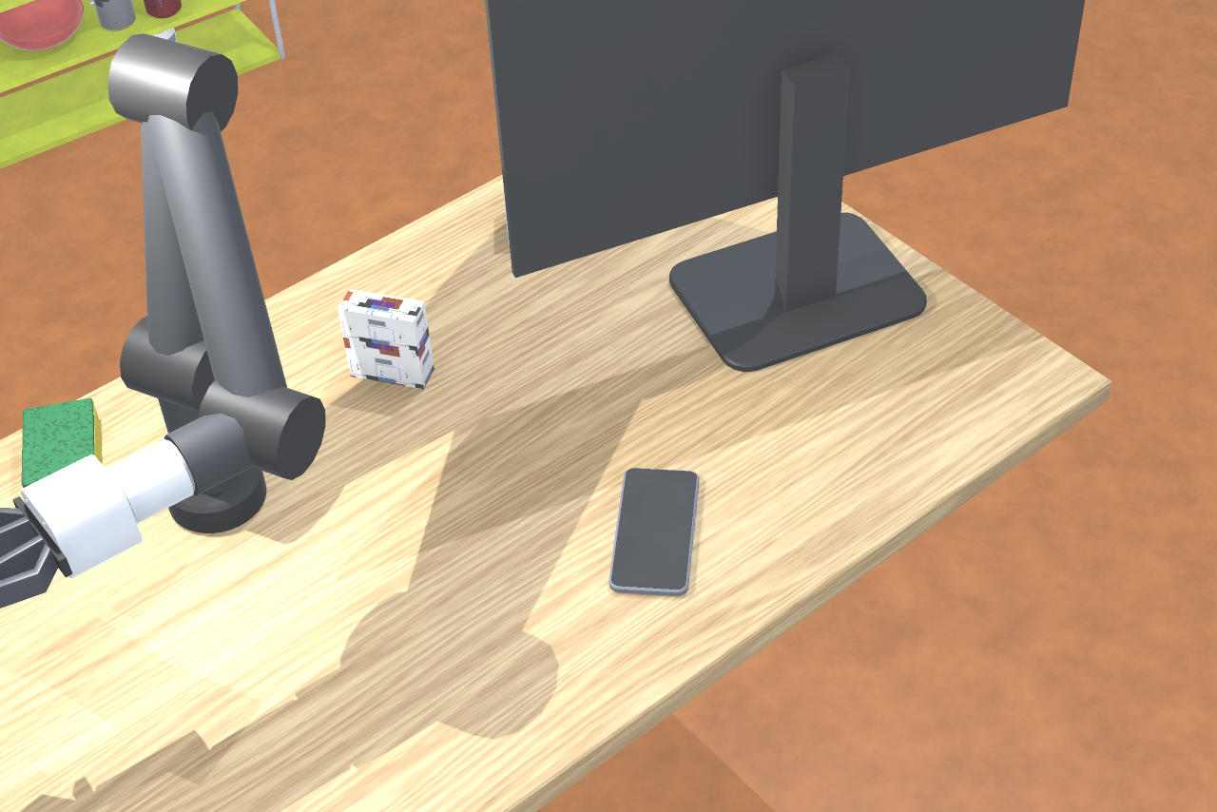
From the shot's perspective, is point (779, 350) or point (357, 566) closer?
point (357, 566)

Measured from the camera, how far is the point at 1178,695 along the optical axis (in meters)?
2.501

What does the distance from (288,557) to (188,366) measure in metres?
0.210

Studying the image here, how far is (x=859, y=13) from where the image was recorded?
1.654 m

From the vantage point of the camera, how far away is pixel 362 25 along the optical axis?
12.140 ft

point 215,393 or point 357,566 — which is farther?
point 357,566

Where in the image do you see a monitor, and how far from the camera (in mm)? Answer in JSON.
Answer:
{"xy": [752, 129], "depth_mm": 1694}

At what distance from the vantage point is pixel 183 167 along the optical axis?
4.696 feet

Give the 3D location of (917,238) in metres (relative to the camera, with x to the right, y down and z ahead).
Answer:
(0.527, -0.286, 3.180)

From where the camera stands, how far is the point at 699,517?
1663 millimetres

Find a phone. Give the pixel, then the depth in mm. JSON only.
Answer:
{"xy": [654, 532], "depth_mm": 1642}

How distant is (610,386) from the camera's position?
1.785 metres

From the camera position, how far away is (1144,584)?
2.636 metres

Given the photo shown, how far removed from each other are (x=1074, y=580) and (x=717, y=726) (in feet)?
1.859

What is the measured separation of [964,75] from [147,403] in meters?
0.837

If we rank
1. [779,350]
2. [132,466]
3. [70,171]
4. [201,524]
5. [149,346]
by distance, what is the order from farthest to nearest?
[70,171]
[779,350]
[201,524]
[149,346]
[132,466]

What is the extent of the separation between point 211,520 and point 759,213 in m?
0.665

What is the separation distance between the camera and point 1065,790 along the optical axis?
240.4cm

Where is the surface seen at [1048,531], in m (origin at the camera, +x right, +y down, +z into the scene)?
(0.638, 0.181, 2.712)
